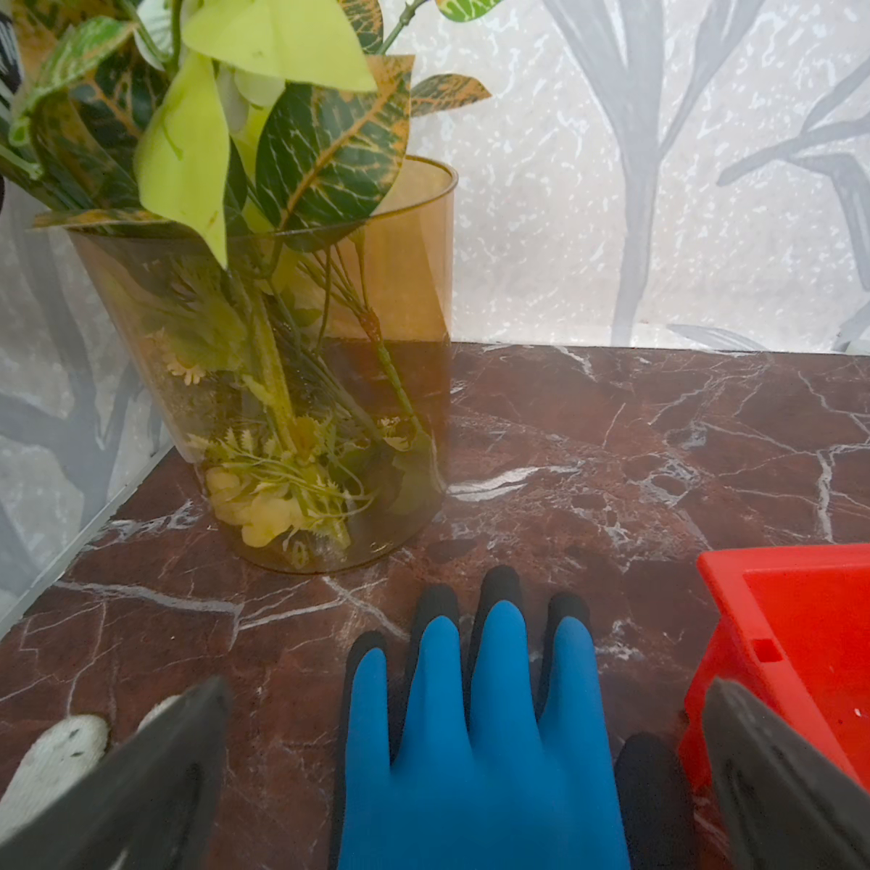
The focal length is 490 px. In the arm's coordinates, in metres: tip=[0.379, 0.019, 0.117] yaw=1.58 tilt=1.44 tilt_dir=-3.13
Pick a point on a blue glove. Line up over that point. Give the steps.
Blue glove: pixel (483, 754)
Going straight down, the gripper lands: below the picture
Offset right in the picture ≈ 0.005 m
Offset up in the picture ≈ 0.031 m
Picture right, in the arm's axes = (cos(yaw), sin(yaw)) = (cos(1.58), sin(1.58)) = (-0.009, 1.000)
Picture up, in the arm's axes = (-sin(yaw), cos(yaw)) = (-1.000, -0.009)
Move = offset right × picture right + offset up × picture up = 0.005 × (-0.009, 1.000) + 0.031 × (-1.000, -0.009) = (-0.031, 0.005) m
Goal = tip + move = (0.379, 0.019) + (-0.031, 0.005) = (0.348, 0.024) m
Length of the move = √((-0.031)² + 0.005²) = 0.031 m
Lined up before moving (within 0.02 m)? 0.031 ≥ 0.02, so no
